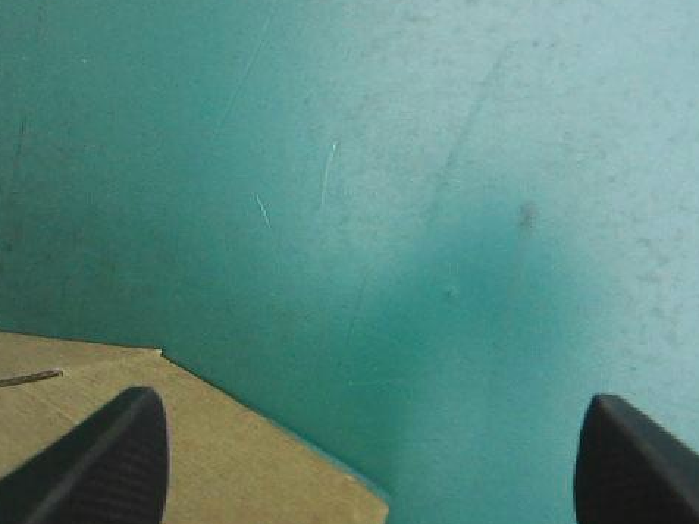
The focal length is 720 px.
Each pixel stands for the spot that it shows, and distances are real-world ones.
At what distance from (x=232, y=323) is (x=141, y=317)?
3.6 centimetres

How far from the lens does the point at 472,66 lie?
250 millimetres

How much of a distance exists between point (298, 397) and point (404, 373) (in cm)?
4.1

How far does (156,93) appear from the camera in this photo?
0.896ft

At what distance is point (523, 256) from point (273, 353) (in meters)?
0.10

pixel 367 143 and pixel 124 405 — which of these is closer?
pixel 124 405

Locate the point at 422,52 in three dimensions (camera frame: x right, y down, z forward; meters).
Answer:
(0.025, -0.073, 0.253)

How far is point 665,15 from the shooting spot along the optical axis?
9.30 inches

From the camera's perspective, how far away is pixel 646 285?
0.24 m

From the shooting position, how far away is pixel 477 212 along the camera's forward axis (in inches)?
9.94

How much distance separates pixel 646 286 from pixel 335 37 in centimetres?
13.8

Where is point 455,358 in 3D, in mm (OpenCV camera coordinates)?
(38, 35, 258)

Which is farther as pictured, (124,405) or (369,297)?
(369,297)

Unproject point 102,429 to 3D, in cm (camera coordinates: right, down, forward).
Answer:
(-3.4, 2.3, 10.2)

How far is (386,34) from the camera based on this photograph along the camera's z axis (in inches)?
10.03

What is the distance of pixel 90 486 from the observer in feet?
0.30

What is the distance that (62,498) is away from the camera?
0.283ft

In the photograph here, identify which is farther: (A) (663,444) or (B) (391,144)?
(B) (391,144)

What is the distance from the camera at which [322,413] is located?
26.9cm

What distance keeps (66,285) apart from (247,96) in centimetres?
10.2

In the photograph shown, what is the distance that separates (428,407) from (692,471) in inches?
6.75
